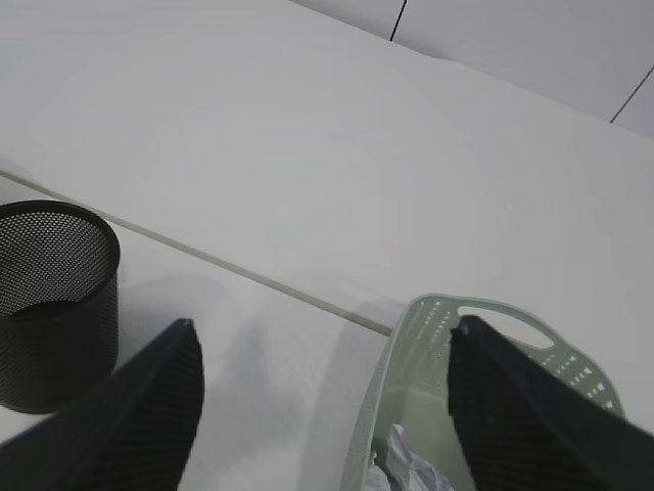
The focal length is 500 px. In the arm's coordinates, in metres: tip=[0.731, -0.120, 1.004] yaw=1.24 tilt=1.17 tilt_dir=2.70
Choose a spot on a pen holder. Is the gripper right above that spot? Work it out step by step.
Pen holder: pixel (51, 298)
Where the gripper would land: below the image
Offset right in the image ≈ -0.130 m
Offset up in the image ≈ 0.137 m
Image right, in the arm's axes = (cos(yaw), sin(yaw)) = (cos(1.24), sin(1.24)) = (0.325, 0.946)
Image up, in the arm's axes = (-sin(yaw), cos(yaw)) = (-0.946, 0.325)
Move = offset right * image right + offset up * image up = -0.130 * (0.325, 0.946) + 0.137 * (-0.946, 0.325) = (-0.172, -0.078) m
Goal = tip + move = (0.731, -0.120) + (-0.172, -0.078) = (0.559, -0.198) m
Distance to move = sqrt((-0.172)^2 + (-0.078)^2) = 0.189 m
Lined up (within 0.02 m)? 0.189 >= 0.02, so no
